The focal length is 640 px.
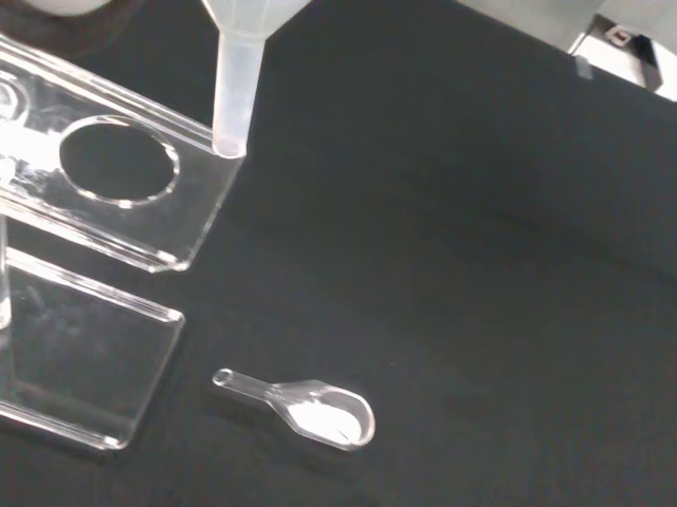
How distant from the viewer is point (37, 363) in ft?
1.243

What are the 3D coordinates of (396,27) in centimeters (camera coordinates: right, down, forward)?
(6.1, -25.5, 72.8)

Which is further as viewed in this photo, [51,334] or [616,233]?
[616,233]

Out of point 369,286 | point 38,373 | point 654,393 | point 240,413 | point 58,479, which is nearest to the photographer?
point 58,479

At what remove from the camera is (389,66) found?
682 mm

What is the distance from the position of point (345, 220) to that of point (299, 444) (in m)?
0.196

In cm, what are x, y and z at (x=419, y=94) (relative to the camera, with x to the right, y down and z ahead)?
(8.1, -16.6, 67.1)

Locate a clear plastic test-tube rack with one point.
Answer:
[116,179]

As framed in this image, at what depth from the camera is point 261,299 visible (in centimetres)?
46.0

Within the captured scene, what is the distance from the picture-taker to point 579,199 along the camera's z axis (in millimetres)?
665

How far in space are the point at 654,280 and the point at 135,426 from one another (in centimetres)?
49.8

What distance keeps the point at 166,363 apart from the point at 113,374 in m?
0.032

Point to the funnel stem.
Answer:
(235, 96)

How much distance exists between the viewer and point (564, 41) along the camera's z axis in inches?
36.01

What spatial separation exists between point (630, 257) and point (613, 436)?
209mm

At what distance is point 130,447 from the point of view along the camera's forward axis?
0.372 meters

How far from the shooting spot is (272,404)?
1.345ft

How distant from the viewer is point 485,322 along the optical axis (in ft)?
1.716

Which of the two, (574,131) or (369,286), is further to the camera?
(574,131)
